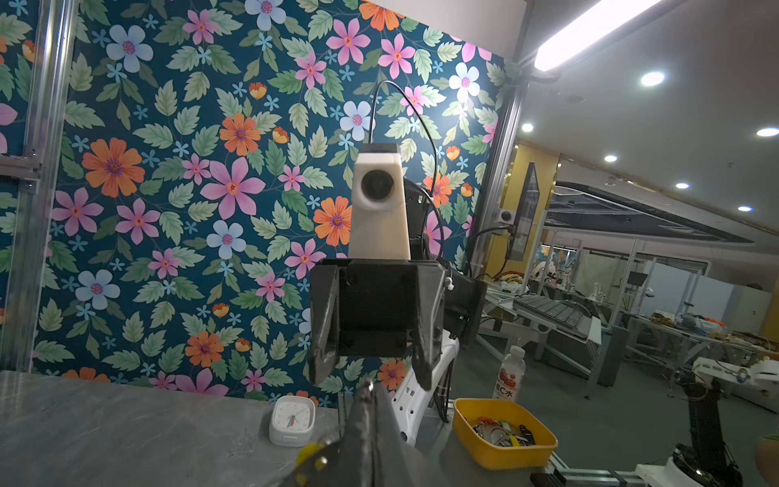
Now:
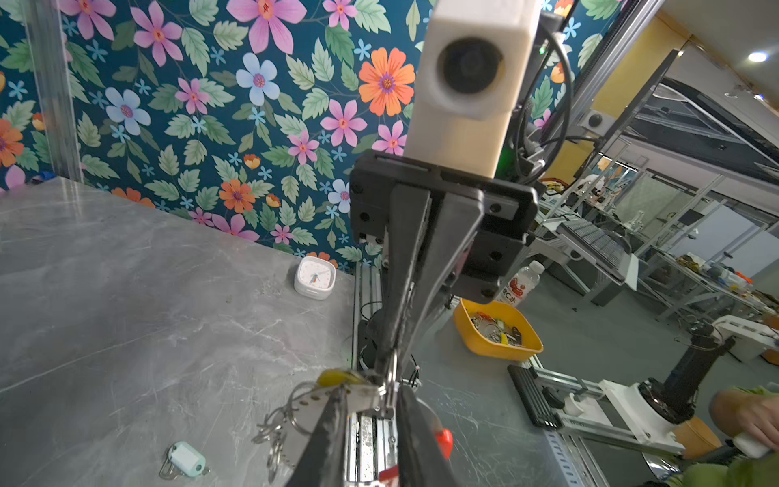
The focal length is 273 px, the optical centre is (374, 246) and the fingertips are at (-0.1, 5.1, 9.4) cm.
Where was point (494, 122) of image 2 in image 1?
[398, 211]
